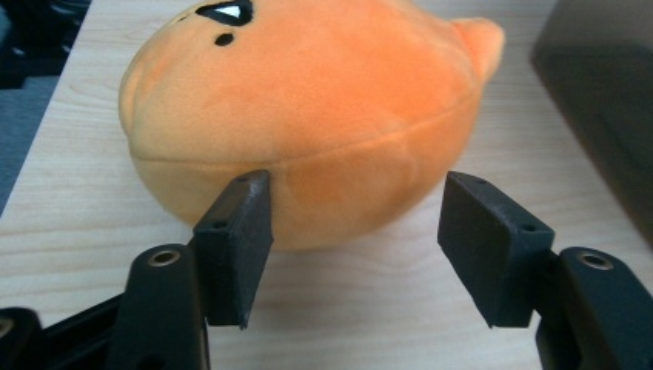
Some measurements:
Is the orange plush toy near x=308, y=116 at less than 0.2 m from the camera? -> Yes
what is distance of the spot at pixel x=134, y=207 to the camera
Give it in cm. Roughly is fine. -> Along the camera's viewing axis, the spot at pixel x=134, y=207 is 17 cm out.
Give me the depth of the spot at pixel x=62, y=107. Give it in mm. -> The range from the camera to the spot at pixel x=62, y=107 is 206 mm.
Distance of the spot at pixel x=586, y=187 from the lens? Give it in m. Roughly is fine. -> The spot at pixel x=586, y=187 lies at roughly 0.20 m from the camera.
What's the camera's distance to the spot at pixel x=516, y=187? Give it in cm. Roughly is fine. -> From where the picture was taken, the spot at pixel x=516, y=187 is about 20 cm away.
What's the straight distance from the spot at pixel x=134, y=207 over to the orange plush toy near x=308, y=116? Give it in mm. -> Measured point to point, the spot at pixel x=134, y=207 and the orange plush toy near x=308, y=116 are 118 mm apart.
